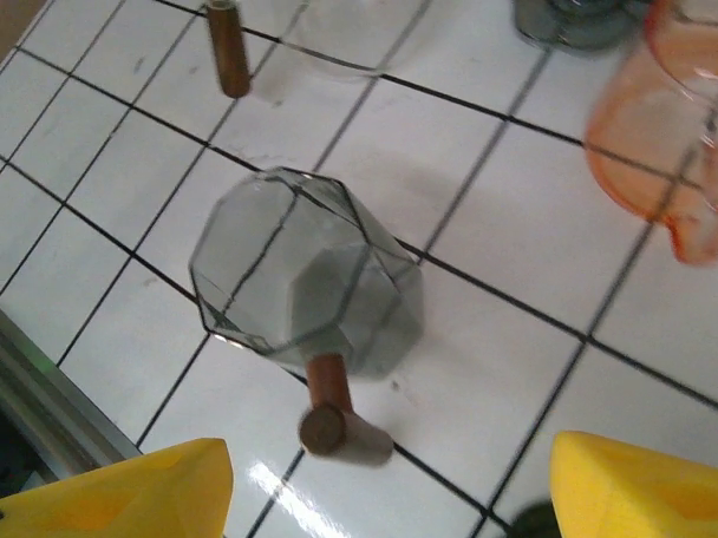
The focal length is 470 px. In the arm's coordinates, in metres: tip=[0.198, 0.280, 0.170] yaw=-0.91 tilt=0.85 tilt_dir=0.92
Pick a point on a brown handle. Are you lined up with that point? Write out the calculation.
Brown handle: pixel (224, 23)
Where the gripper would land if lowered vertically: (479, 457)
Gap right in the picture ~ -0.114 m
Gap up in the picture ~ 0.242 m
Picture right, in the arm's axes = (cos(yaw), sin(yaw)) = (cos(-0.91), sin(-0.91)) = (0.614, -0.790)
Picture up, in the arm's axes = (-sin(yaw), cos(yaw)) = (0.790, 0.614)
Move = gap right * picture right + gap up * picture up = -0.114 * (0.614, -0.790) + 0.242 * (0.790, 0.614) = (0.121, 0.239) m
Target = tip + move = (0.198, 0.280) + (0.121, 0.239) = (0.319, 0.519) m
Length of the move = sqrt(0.121**2 + 0.239**2) = 0.268 m
Lined up (within 0.02 m)? 0.268 >= 0.02, so no
